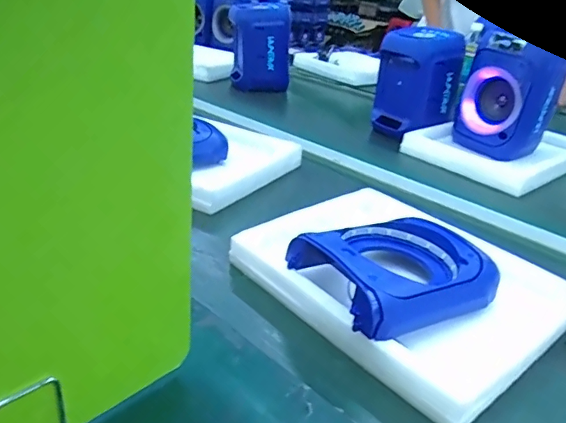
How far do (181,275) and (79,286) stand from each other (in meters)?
0.089

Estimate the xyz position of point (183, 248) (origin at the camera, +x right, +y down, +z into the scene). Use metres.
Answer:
(-0.085, 0.032, 0.417)

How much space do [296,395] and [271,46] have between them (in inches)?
41.06

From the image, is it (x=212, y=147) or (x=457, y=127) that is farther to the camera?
(x=457, y=127)

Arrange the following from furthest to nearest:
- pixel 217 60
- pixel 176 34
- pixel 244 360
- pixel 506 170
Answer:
pixel 217 60
pixel 506 170
pixel 244 360
pixel 176 34

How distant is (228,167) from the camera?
90.5 centimetres

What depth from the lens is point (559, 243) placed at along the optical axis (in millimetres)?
762

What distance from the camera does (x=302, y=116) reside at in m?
1.348

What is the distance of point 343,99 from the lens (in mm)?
1376

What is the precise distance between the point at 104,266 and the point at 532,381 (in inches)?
17.78

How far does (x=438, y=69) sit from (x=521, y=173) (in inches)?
10.87

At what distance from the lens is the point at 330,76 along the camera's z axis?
149.9 cm

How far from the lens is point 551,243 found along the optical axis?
0.764m

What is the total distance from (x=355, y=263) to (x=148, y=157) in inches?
10.43

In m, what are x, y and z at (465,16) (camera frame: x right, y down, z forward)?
(0.572, -0.613, 1.527)

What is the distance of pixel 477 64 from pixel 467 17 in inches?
25.83

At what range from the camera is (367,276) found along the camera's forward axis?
0.505 meters

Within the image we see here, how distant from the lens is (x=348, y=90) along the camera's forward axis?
4.662 ft

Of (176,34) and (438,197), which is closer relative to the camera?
(176,34)

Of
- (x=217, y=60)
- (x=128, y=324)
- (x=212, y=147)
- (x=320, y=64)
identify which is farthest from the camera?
(x=320, y=64)

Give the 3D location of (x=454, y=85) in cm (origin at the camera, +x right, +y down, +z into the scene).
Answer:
(37.6, -27.6, 106.9)

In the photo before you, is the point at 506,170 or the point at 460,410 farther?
the point at 506,170

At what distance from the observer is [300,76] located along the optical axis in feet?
4.952
